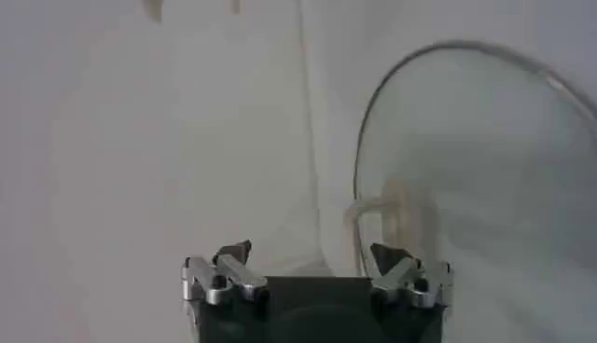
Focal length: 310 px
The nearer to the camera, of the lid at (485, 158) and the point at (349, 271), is the lid at (485, 158).
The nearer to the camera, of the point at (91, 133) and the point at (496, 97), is the point at (496, 97).
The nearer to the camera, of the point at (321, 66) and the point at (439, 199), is the point at (439, 199).
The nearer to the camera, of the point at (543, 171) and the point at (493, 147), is the point at (543, 171).
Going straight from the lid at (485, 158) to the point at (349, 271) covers 316 millimeters.
